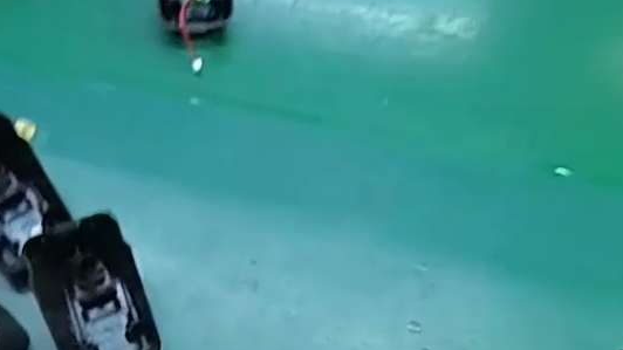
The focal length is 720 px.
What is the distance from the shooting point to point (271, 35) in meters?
0.421

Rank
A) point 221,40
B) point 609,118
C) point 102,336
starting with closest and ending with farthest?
point 102,336 → point 221,40 → point 609,118

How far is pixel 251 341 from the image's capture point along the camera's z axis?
1.069 ft

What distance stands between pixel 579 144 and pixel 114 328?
70.4cm

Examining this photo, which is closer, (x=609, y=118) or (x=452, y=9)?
(x=452, y=9)

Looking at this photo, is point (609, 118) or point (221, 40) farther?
point (609, 118)

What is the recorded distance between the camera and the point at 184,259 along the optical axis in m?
0.343

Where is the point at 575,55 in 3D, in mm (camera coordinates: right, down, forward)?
(279, -126, 842)

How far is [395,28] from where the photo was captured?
432 millimetres

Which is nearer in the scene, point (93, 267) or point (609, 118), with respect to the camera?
point (93, 267)

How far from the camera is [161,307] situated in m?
0.330

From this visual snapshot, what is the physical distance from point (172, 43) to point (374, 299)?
18.8 cm

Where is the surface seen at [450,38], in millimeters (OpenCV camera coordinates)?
(76, -76, 432)

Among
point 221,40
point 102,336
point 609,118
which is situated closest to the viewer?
point 102,336

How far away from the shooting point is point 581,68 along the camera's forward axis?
849 millimetres

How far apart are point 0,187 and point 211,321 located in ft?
0.400

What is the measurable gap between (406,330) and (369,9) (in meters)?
0.195

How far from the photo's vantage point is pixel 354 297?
0.336 m

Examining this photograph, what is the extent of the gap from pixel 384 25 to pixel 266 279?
0.572 ft

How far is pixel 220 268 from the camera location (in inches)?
13.46

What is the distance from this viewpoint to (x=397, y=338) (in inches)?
12.91

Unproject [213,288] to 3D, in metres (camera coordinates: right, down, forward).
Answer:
(-0.047, 0.054, 0.336)

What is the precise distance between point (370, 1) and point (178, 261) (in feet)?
0.646
